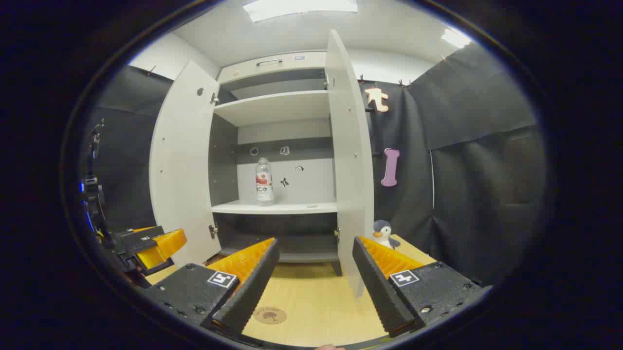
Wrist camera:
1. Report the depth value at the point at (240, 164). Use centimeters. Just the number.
76.1
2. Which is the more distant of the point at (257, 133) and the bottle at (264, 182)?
point at (257, 133)
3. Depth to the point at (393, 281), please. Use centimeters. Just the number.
6.2
